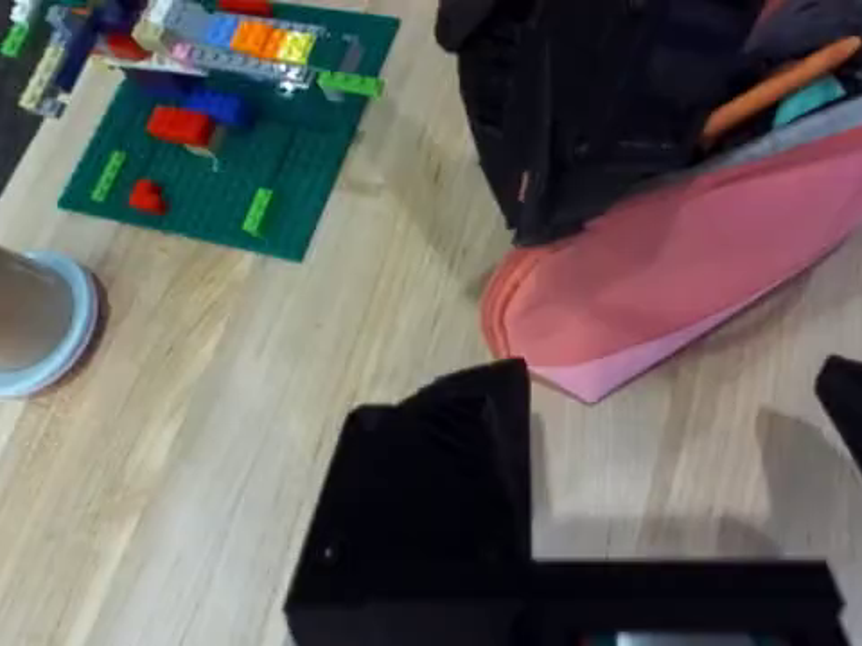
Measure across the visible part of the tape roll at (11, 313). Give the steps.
Real size: about 5.7 cm
Edges: (15, 253), (15, 368)
Size in pixels = 368 - 253 = 115 px
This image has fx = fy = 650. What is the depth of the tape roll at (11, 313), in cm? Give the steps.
Depth = focal length * real size / size in pixels = 650 * 5.7 / 115 = 32.2 cm
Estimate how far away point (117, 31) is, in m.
0.322
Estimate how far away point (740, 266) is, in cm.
25.8
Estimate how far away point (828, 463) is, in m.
0.277
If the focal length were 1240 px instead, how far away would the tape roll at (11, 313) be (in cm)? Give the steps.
Depth = focal length * real size / size in pixels = 1240 * 5.7 / 115 = 61.5 cm
